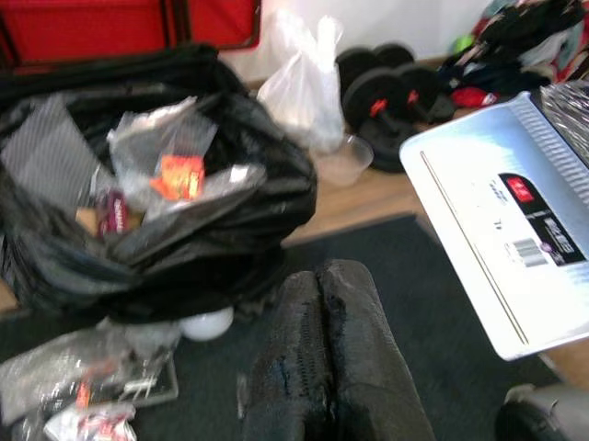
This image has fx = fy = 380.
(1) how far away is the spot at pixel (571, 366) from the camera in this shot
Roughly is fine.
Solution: Around 68 cm
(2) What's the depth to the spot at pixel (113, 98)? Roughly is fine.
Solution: Around 64 cm
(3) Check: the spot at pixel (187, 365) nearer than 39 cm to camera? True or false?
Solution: False
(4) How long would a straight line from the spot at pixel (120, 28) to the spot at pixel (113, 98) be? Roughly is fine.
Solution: Around 34 cm
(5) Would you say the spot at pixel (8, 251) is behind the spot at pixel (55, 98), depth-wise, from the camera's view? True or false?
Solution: False
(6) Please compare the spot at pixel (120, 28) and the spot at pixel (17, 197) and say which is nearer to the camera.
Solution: The spot at pixel (17, 197)
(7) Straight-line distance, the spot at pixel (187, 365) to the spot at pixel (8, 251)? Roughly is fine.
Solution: Around 30 cm
